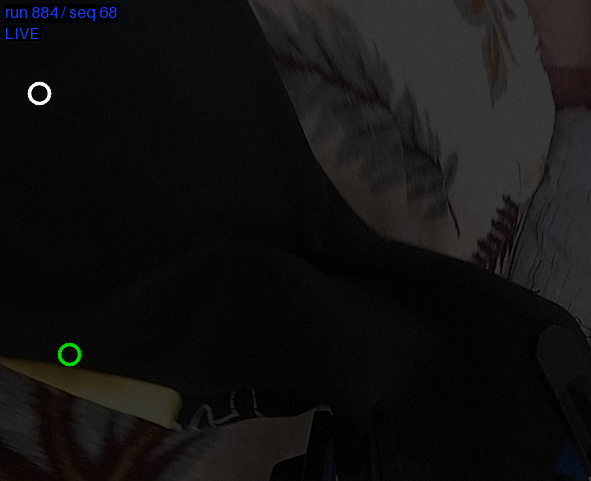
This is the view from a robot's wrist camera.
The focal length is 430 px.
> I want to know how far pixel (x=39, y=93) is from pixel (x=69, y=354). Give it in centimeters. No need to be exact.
7cm
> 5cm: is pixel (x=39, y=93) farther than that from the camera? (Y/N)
Y
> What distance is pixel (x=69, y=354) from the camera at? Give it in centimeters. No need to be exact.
10cm
